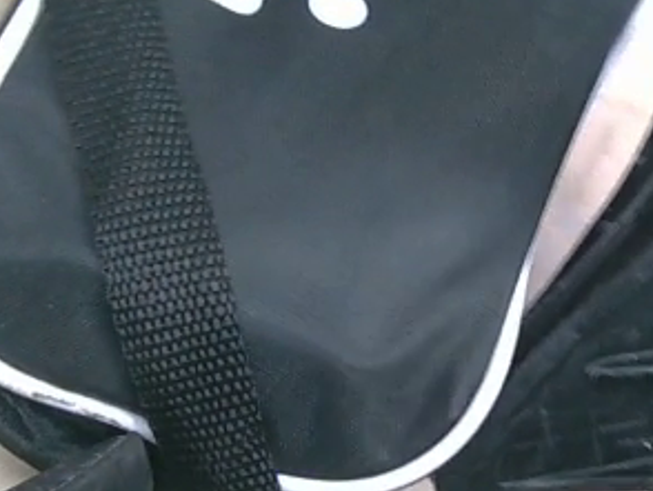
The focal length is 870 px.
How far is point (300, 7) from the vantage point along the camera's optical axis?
0.591 feet

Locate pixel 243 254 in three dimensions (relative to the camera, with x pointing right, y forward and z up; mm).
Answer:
(-13, 148, -2)

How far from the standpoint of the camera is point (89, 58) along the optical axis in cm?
15.8

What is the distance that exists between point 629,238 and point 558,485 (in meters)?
0.046

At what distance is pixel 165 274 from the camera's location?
0.142 meters

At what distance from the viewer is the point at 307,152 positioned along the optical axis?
164 millimetres

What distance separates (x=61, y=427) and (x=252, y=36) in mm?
80

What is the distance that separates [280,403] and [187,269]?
0.026 meters

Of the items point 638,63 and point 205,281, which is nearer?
point 205,281

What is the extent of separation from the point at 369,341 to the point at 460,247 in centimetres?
2.9

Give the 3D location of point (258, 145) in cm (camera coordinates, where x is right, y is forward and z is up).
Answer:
(-1.2, 16.0, 1.7)

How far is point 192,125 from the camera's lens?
15.7 cm

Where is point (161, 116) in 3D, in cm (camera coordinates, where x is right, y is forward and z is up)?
(-2.7, 15.4, 2.1)

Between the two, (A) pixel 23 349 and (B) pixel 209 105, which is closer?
(A) pixel 23 349

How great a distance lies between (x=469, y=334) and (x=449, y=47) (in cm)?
6.8

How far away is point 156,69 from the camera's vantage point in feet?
0.520

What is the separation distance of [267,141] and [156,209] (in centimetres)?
2.6

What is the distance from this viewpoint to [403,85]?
0.180 metres

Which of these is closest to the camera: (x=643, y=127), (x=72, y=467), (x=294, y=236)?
(x=72, y=467)

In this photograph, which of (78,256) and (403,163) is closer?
(78,256)

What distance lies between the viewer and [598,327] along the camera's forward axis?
0.146 metres

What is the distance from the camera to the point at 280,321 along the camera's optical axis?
14.4 cm

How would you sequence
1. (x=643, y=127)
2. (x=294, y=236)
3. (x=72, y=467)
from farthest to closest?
(x=643, y=127)
(x=294, y=236)
(x=72, y=467)
